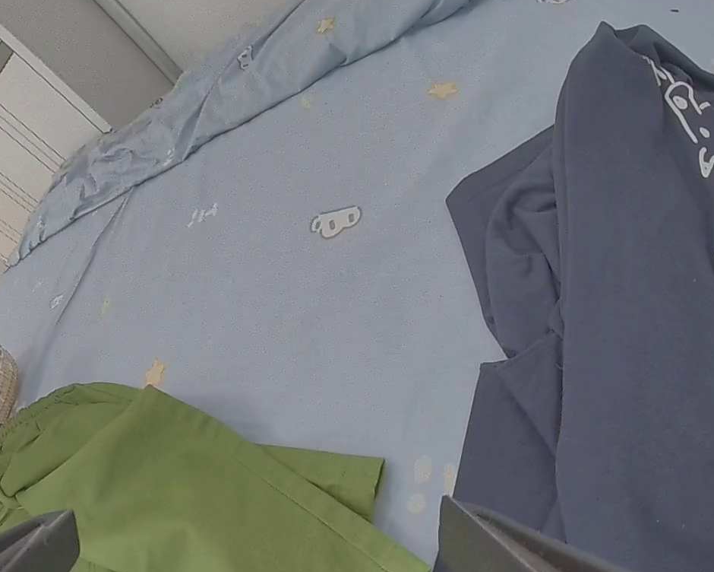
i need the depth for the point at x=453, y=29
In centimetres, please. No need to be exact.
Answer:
50
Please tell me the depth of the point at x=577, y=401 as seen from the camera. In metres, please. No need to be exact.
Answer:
0.19
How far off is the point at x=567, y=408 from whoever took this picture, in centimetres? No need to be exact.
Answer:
19
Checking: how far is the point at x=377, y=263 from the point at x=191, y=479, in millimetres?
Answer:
212
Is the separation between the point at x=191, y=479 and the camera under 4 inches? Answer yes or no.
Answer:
No.
